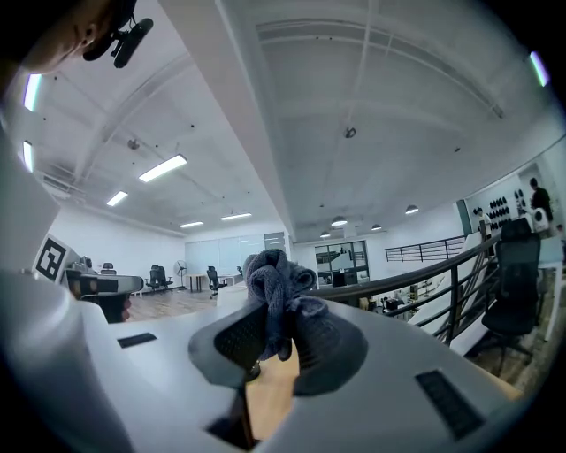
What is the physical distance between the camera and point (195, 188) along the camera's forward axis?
12.007 feet

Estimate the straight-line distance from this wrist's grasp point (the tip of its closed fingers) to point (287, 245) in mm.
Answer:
5068

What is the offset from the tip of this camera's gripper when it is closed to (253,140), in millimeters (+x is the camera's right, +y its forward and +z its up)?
(-222, 815, 754)

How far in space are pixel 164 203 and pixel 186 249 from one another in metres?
2.392

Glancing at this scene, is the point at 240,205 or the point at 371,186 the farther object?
the point at 240,205

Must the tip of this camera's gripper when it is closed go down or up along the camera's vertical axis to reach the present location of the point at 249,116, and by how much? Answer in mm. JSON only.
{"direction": "up", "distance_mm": 799}

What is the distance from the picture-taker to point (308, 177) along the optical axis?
3.556 metres

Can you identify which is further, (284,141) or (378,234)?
(378,234)

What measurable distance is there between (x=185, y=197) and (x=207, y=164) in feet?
6.814

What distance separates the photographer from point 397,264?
5.158 m

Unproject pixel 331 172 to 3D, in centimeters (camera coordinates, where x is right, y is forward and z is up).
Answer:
(132.4, 338.3, 155.8)

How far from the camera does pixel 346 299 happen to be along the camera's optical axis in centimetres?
66.9

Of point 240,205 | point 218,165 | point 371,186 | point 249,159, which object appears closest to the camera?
point 249,159

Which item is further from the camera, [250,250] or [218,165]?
[250,250]

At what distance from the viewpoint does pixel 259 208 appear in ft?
17.879

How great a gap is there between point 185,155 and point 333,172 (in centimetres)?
372.8

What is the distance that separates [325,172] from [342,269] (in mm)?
5384

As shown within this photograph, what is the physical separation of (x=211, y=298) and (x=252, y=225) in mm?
3164

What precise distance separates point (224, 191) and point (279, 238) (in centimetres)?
265.1

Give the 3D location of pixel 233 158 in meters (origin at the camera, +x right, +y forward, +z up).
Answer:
(-1.151, 2.850, 1.683)

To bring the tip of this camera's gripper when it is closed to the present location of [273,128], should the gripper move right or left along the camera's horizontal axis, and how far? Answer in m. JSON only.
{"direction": "left", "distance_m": 0.155}

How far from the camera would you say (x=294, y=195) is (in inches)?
172.73

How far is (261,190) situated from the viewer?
4.306 metres

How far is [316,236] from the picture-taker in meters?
6.814

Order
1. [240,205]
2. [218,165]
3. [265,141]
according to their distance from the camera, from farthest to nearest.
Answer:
[240,205], [218,165], [265,141]

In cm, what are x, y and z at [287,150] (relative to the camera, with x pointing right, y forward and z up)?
(11.1, 262.8, 169.7)

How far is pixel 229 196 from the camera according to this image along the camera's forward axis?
4.474 metres
